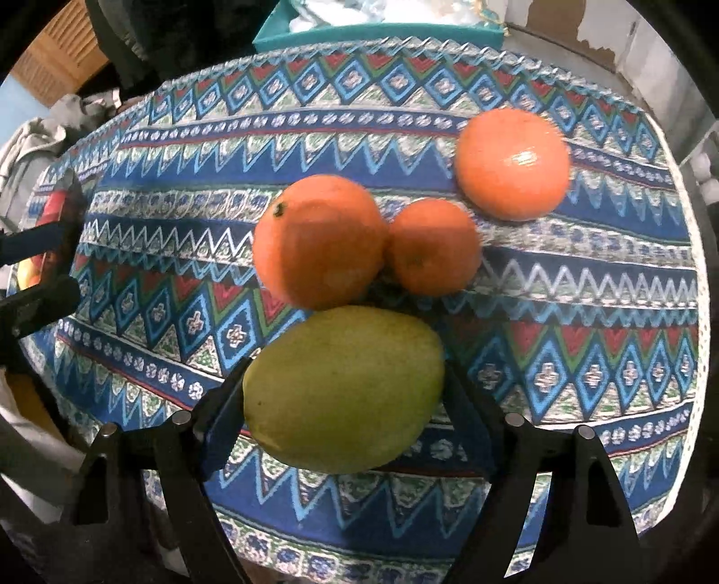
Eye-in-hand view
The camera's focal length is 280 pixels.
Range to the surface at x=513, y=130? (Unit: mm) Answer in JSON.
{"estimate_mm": 101}

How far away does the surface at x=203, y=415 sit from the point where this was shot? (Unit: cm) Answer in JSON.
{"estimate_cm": 7.0}

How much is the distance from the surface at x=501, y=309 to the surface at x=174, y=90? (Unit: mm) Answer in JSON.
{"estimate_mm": 382}

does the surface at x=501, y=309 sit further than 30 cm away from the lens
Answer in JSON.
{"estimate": false}

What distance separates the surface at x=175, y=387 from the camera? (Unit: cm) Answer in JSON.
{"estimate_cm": 14.7}

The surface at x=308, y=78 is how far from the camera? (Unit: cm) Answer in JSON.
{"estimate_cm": 18.3}

